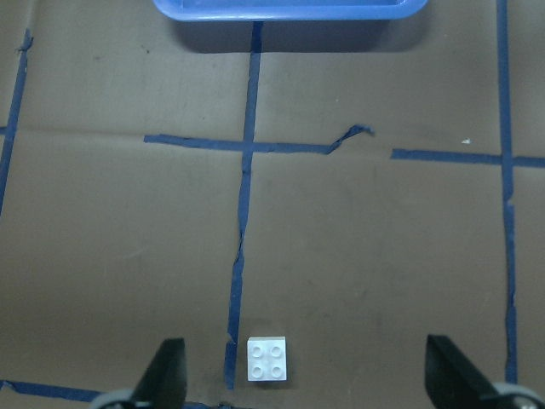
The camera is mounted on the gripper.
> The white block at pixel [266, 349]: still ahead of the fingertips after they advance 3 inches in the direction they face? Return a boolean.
True
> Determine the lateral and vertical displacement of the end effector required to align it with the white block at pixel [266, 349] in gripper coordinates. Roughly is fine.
Left by 2 centimetres / down by 8 centimetres.
